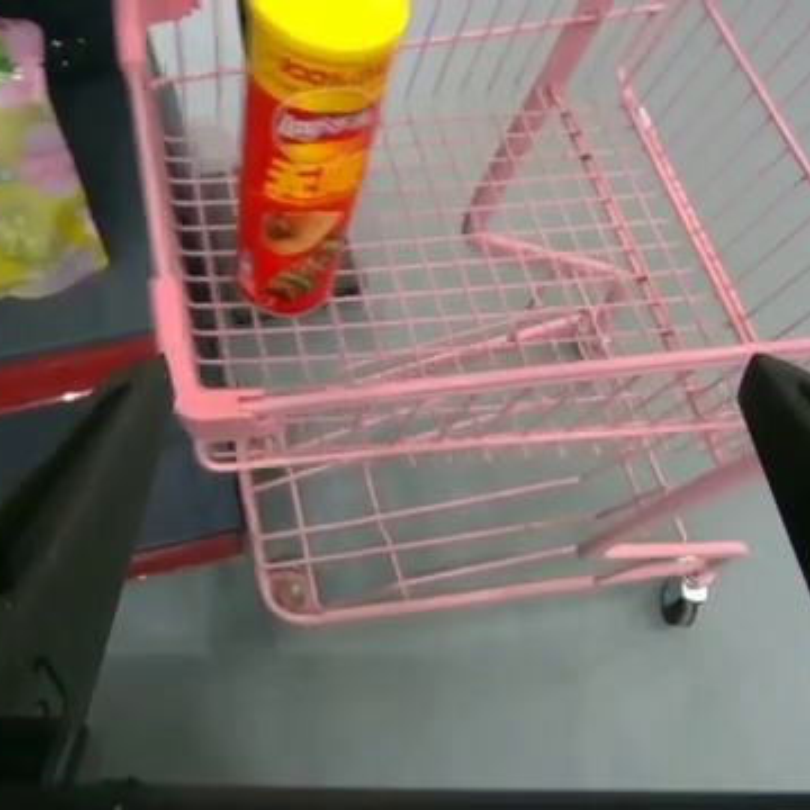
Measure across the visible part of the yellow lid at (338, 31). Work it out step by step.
Real span: about 5.6 cm
Endpoints: (268, 31), (403, 31)
Span in pixels = 403 - 268 = 135 px
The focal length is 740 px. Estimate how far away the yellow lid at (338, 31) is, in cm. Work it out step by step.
Distance from the camera = focal length * real span / span in pixels = 740 * 5.6 / 135 = 30.7 cm
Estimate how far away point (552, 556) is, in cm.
102.6
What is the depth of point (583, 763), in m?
0.955
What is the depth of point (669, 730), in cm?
97.9
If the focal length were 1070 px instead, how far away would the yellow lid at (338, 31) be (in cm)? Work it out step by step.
Distance from the camera = focal length * real span / span in pixels = 1070 * 5.6 / 135 = 44.4 cm
